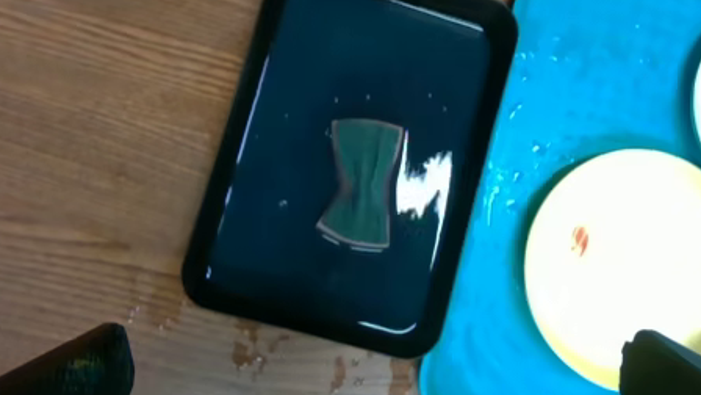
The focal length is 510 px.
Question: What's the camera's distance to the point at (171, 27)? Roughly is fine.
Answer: 39 centimetres

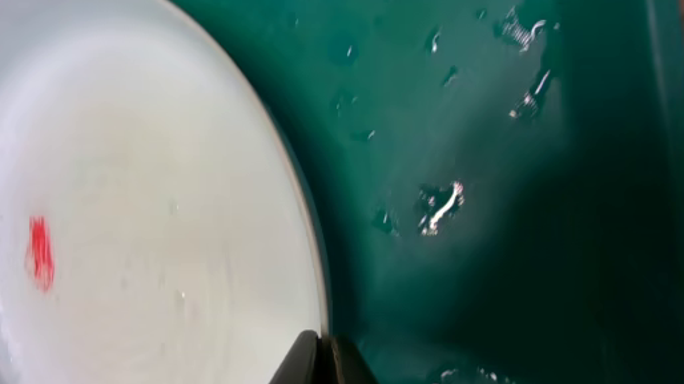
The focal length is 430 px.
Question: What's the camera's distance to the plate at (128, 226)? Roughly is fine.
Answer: 14 centimetres

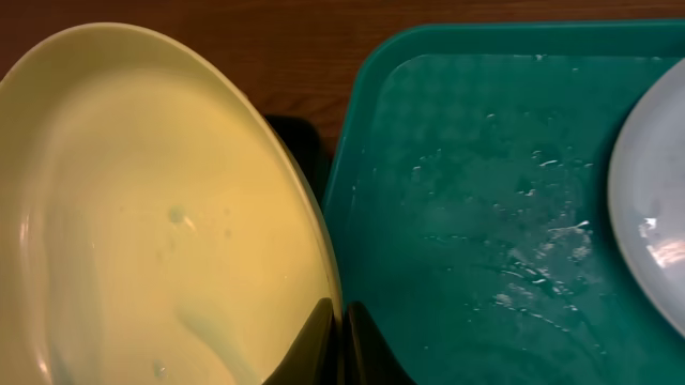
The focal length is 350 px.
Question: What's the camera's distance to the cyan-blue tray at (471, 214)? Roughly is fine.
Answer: 21 centimetres

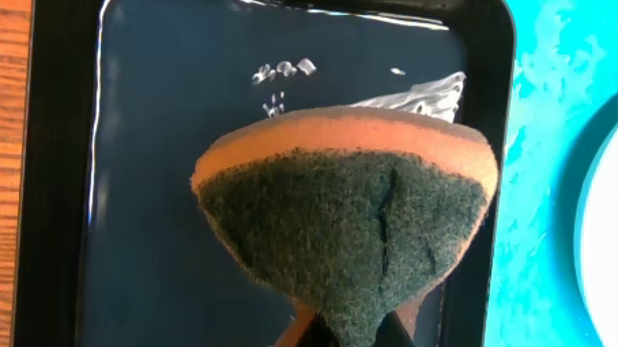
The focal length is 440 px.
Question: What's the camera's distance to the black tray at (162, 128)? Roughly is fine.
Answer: 21 centimetres

